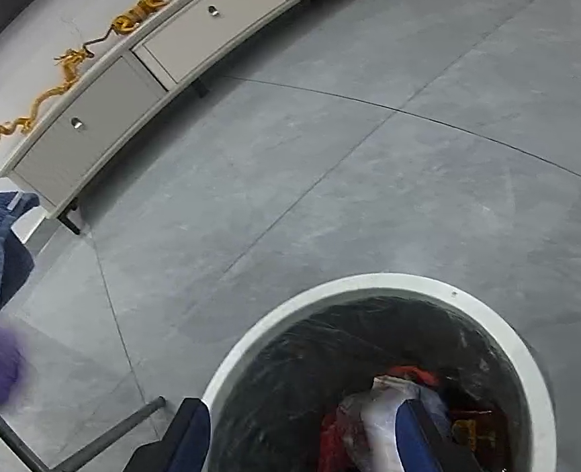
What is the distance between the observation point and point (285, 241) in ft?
2.624

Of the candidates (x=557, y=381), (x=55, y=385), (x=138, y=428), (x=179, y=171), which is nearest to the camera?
(x=557, y=381)

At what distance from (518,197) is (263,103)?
880mm

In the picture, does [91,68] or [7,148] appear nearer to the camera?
[91,68]

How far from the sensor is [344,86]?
3.548 ft

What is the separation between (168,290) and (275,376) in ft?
2.089

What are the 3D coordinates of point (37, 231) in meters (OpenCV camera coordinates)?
(-1.124, -0.063, 1.601)

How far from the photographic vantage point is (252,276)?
78.6 centimetres

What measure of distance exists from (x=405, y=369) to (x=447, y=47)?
96.4cm

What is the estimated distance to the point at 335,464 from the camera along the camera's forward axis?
1.108 feet

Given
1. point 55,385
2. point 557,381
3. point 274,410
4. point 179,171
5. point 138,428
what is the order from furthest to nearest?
point 179,171 → point 55,385 → point 138,428 → point 557,381 → point 274,410

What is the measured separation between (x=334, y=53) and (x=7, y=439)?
4.334 feet

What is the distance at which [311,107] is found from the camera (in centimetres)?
109.2

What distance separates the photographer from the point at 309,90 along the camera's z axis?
3.838 feet

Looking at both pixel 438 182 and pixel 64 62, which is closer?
pixel 438 182

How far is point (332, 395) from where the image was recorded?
36.0cm

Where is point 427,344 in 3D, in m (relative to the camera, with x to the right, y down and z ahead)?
(0.108, 0.083, 0.303)

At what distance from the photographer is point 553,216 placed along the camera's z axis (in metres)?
0.538

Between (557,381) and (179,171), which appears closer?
(557,381)

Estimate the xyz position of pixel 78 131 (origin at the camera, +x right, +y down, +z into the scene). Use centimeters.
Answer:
(-75.6, -40.3, 132.2)

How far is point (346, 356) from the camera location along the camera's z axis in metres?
0.343

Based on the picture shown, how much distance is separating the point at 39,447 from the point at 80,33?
1503 mm

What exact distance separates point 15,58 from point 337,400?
1.729 meters
